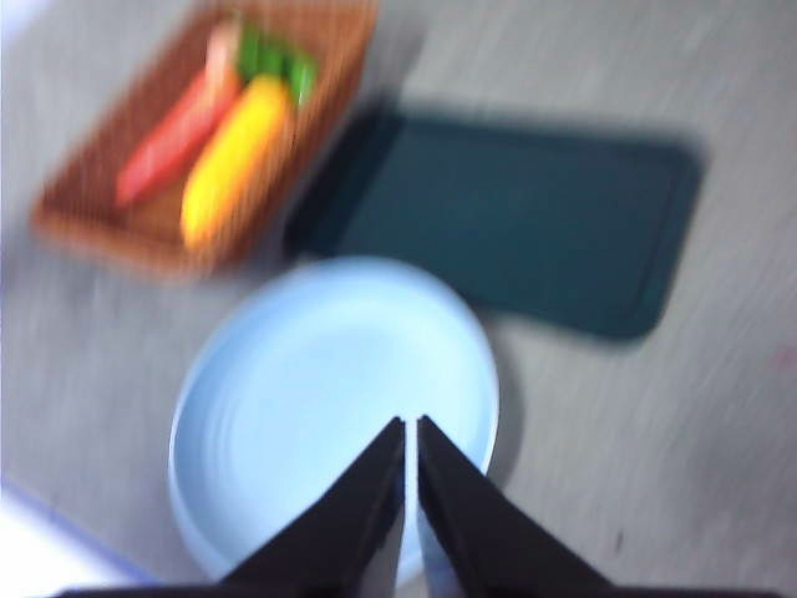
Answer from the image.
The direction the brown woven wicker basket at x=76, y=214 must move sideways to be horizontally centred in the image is right.
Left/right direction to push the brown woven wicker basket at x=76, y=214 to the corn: right.
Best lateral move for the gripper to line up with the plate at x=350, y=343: left.
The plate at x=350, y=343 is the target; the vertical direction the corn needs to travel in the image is down.
